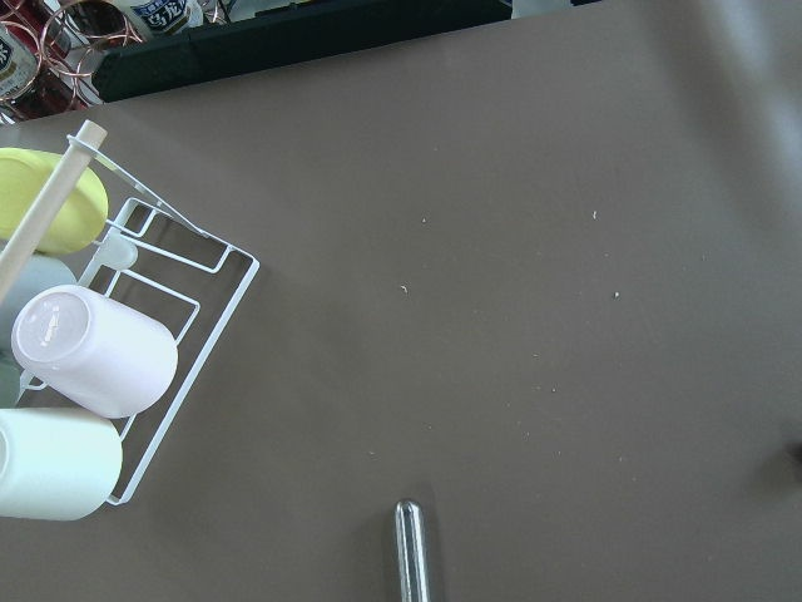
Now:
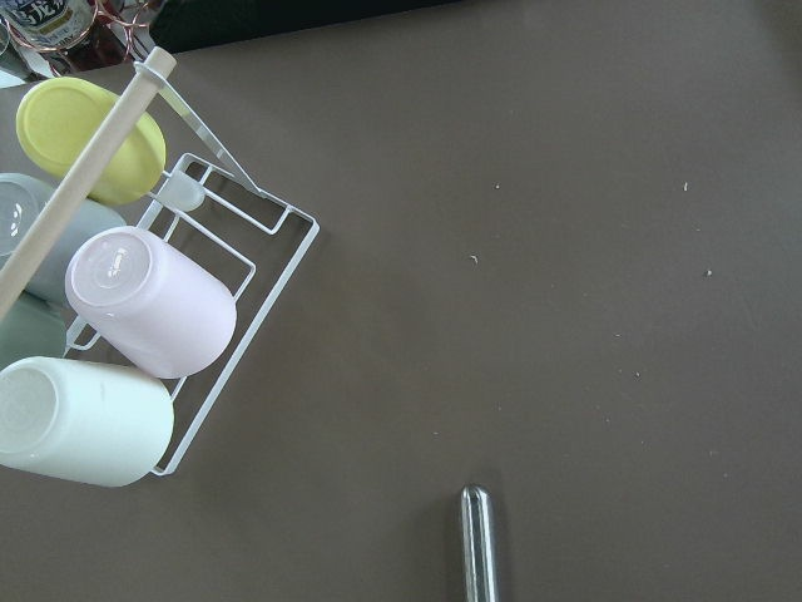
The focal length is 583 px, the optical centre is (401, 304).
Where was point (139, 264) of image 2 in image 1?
[79, 320]
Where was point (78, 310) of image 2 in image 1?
[24, 365]
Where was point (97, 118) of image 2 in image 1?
[35, 186]
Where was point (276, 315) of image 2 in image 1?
[221, 348]
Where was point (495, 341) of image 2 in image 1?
[425, 365]
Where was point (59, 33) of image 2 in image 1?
[4, 85]
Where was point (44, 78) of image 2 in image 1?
out of view
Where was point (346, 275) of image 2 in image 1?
[286, 308]
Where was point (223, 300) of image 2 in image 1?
[165, 342]
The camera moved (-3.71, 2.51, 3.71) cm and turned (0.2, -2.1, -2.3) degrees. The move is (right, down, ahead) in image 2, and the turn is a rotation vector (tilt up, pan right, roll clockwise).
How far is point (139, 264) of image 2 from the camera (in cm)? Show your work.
Same point in image 1: (79, 320)
Lens distortion: small
Without the rotation = (79, 320) rotated by (-0.2, 2.1, 2.3) degrees = (106, 309)
Disparity in y = 309 - 264 = 45 px
Pixels from centre = 309 - 304 = 5 px
Depth = (focal length × move down - pixels from centre × move ahead) / disparity = (583 × 2.51 - 5 × 3.71) / 45 = (1463.33 - 18.55) / 45 = 1444.78 / 45 = 32.1 cm
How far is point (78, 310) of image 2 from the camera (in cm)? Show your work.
Same point in image 1: (24, 365)
Lens distortion: small
Without the rotation = (24, 365) rotated by (-0.2, 2.1, 2.3) degrees = (51, 351)
Disparity in y = 351 - 310 = 41 px
Pixels from centre = 351 - 304 = 47 px
Depth = (focal length × move down - pixels from centre × move ahead) / disparity = (583 × 2.51 - 47 × 3.71) / 41 = (1463.33 - 174.37) / 41 = 1288.96 / 41 = 31.4 cm
